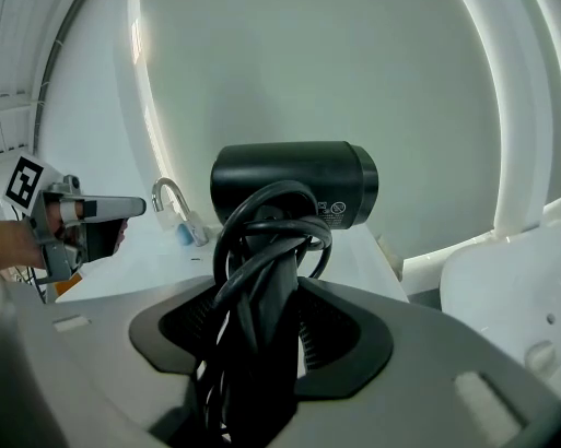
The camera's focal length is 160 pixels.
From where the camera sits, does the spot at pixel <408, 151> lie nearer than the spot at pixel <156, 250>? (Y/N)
Y

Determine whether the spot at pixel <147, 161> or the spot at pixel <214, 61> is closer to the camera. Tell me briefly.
the spot at pixel <214, 61>

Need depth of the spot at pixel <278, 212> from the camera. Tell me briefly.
About 4.4 inches.

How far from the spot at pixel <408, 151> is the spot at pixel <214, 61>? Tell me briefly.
About 30.4 inches.

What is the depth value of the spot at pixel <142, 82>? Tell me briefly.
Around 17.2 inches.

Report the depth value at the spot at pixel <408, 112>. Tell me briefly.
It's about 15.6 inches away.

